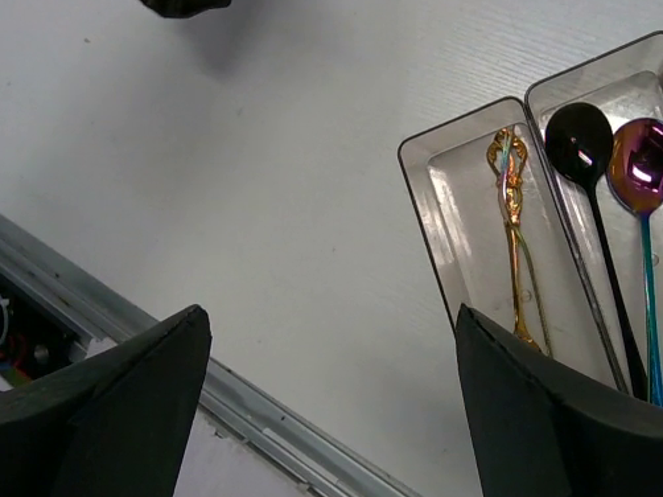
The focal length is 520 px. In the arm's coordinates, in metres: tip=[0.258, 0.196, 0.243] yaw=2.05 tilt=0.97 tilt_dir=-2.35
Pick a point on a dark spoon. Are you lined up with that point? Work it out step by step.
Dark spoon: pixel (579, 132)
Spot straight below the gripper: (478, 289)
Offset right in the picture ≈ 0.065 m
Offset up in the picture ≈ 0.098 m
Picture right, in the arm's axes = (cos(yaw), sin(yaw)) = (cos(2.05), sin(2.05)) = (-0.461, 0.887)
Picture up, in the arm's axes = (-sin(yaw), cos(yaw)) = (-0.887, -0.461)
Move = offset right * picture right + offset up * picture up = 0.065 * (-0.461, 0.887) + 0.098 * (-0.887, -0.461) = (-0.117, 0.012) m
Goal = tip + move = (0.258, 0.196) + (-0.117, 0.012) = (0.141, 0.208) m
Length of the move = sqrt((-0.117)^2 + 0.012^2) = 0.118 m
Lined up (within 0.02 m)? 0.118 >= 0.02, so no
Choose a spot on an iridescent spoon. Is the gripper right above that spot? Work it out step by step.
Iridescent spoon: pixel (642, 172)
Spot straight below the gripper: (478, 289)
Offset right in the picture ≈ 0.099 m
Offset up in the picture ≈ 0.071 m
Picture right, in the arm's axes = (cos(yaw), sin(yaw)) = (cos(2.05), sin(2.05)) = (-0.461, 0.887)
Picture up, in the arm's axes = (-sin(yaw), cos(yaw)) = (-0.887, -0.461)
Move = offset right * picture right + offset up * picture up = 0.099 * (-0.461, 0.887) + 0.071 * (-0.887, -0.461) = (-0.109, 0.055) m
Goal = tip + move = (0.258, 0.196) + (-0.109, 0.055) = (0.149, 0.251) m
Length of the move = sqrt((-0.109)^2 + 0.055^2) = 0.122 m
Lined up (within 0.02 m)? 0.122 >= 0.02, so no
